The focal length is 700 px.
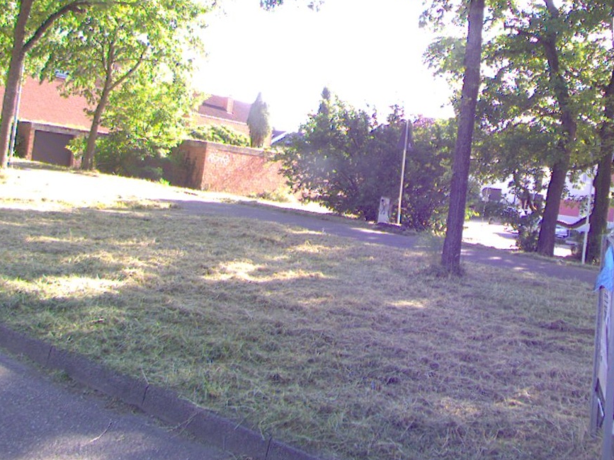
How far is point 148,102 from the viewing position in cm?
3129

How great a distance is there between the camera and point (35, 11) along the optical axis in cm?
1927

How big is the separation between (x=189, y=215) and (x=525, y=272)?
8.26 metres

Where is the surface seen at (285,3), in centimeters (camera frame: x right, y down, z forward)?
(-34, -361, 1147)

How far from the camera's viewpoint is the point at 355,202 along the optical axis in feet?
73.2

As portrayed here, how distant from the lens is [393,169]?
899 inches

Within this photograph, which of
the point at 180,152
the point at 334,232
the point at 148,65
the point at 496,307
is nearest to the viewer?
the point at 496,307

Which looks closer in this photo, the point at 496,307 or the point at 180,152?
the point at 496,307

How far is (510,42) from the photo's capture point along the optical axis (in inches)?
906

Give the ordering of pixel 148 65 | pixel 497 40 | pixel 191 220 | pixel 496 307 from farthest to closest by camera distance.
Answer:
1. pixel 148 65
2. pixel 497 40
3. pixel 191 220
4. pixel 496 307

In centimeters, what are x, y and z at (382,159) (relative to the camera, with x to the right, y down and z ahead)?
(248, -224, 2274)

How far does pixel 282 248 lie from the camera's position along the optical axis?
11778 mm

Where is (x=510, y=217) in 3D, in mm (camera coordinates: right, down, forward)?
(6628, -375, 22166)

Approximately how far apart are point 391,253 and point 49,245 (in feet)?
20.8

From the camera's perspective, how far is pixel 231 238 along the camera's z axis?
12.6 m

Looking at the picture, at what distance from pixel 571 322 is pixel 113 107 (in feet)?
90.8

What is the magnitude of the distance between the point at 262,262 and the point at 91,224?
12.6ft

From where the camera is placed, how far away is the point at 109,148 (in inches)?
1330

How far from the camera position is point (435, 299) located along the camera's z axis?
26.3ft

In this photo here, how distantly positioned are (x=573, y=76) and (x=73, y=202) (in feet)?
60.6

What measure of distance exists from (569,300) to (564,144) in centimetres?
1304

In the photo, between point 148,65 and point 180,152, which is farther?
point 180,152
